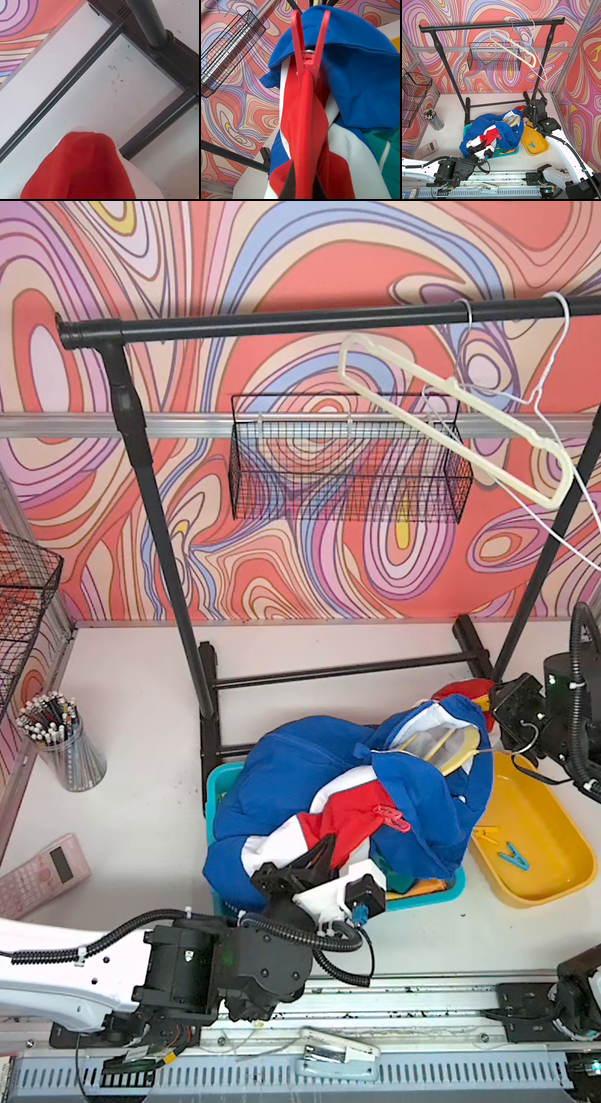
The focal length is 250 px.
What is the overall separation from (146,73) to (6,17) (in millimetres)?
298

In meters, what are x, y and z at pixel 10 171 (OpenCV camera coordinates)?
(-0.180, 0.134, 0.474)

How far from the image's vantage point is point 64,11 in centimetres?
55.8

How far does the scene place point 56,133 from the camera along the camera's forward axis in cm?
45.4

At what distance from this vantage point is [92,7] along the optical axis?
1.660 ft

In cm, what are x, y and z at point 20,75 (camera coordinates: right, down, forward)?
(-17.9, -5.0, 55.7)

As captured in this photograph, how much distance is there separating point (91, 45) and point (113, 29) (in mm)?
71

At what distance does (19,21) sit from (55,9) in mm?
80

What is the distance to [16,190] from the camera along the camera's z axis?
453 millimetres

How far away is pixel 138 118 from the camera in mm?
398

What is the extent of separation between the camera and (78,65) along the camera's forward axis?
442mm

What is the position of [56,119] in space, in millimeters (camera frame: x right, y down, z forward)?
(-82, 35, 465)

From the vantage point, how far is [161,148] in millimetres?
365

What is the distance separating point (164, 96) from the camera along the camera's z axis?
1.286ft

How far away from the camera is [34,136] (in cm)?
47.5
